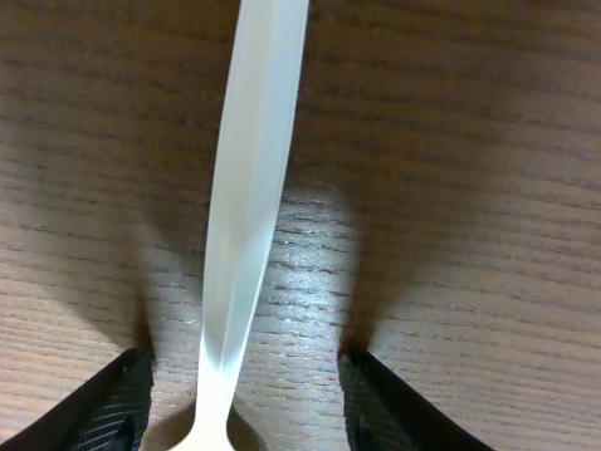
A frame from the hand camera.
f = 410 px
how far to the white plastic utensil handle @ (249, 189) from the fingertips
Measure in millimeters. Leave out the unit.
48

